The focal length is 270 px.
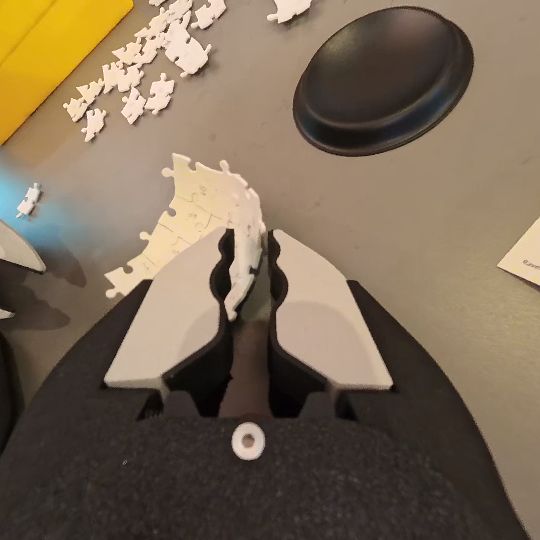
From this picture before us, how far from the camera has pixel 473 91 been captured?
0.13 m

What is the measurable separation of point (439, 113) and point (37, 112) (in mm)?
448

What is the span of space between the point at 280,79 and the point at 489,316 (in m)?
0.18

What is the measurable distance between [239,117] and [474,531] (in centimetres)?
21.2

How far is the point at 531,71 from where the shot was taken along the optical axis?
126mm

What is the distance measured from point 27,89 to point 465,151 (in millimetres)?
453

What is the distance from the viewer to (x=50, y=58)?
11.09 inches

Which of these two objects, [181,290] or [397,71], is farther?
[397,71]

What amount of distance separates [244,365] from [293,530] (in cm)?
10.9

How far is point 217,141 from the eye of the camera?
0.623 ft

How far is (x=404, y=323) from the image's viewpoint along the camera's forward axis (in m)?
0.12

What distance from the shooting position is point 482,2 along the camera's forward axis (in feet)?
0.46

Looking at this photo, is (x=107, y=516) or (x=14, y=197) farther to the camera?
(x=14, y=197)

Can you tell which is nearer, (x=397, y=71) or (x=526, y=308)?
(x=526, y=308)

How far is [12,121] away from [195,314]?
0.45m

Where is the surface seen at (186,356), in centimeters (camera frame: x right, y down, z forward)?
(-2.1, 2.1, 6.8)

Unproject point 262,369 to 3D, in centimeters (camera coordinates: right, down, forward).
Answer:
(-0.5, 5.2, 14.5)

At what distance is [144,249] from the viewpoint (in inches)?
7.70

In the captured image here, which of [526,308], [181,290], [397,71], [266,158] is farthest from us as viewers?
[266,158]

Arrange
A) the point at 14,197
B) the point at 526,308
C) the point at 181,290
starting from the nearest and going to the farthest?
the point at 181,290
the point at 526,308
the point at 14,197

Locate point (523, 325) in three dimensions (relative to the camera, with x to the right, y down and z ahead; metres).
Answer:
(0.095, 0.021, 0.111)

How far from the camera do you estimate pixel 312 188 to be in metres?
0.15

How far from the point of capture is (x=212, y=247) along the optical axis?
0.11m
